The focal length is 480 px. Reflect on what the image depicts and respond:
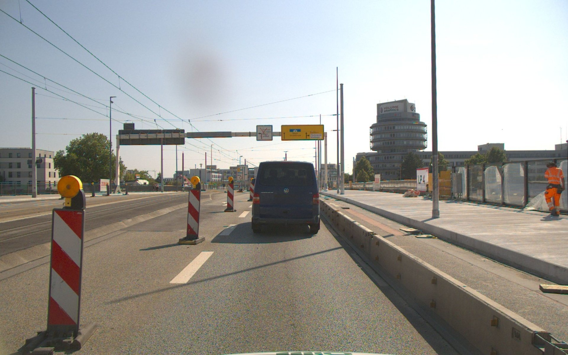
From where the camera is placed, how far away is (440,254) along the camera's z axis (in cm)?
973

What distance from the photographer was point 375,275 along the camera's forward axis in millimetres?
7612

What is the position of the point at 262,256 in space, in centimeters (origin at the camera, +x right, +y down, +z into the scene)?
(-52, 152, 929)

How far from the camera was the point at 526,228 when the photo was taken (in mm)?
12277

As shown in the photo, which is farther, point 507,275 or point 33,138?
point 33,138

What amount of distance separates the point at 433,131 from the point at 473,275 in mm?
9412

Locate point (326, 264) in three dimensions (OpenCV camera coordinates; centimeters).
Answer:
(67, 152, 852)

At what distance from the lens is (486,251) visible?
1050cm

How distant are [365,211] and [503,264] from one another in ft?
46.2

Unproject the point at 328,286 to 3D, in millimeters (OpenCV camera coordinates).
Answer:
(567, 1512, 6781)

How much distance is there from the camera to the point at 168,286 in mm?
6788

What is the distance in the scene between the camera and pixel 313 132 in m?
64.9

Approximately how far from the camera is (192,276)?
7355mm

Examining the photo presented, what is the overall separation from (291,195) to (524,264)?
5640 millimetres

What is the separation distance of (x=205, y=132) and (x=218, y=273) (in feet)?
194

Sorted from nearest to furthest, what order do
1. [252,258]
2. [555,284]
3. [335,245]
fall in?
[555,284], [252,258], [335,245]

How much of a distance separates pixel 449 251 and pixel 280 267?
14.7ft

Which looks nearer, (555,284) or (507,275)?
(555,284)

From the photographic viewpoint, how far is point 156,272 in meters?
7.69

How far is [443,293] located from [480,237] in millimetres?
6495

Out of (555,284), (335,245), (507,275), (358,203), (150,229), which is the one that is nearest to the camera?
(555,284)

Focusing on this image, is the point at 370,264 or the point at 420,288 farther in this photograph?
the point at 370,264

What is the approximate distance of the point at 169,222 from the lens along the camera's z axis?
51.4ft
